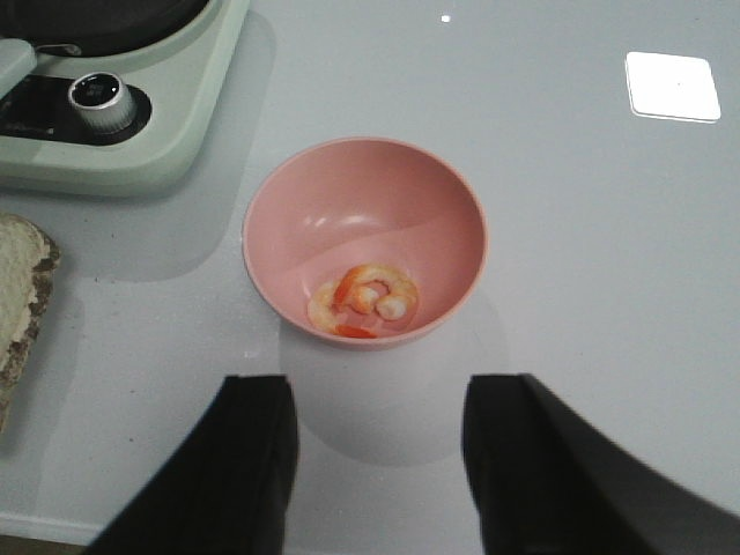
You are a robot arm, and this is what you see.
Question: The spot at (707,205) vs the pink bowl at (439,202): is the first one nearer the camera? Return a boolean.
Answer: False

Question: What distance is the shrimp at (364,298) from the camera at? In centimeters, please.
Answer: I'd estimate 33.1 cm.

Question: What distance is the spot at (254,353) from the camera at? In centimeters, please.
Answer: Depth: 33.7 cm.

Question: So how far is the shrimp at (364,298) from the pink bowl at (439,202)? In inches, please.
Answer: That's roughly 2.9 in.

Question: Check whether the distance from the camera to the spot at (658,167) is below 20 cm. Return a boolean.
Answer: False

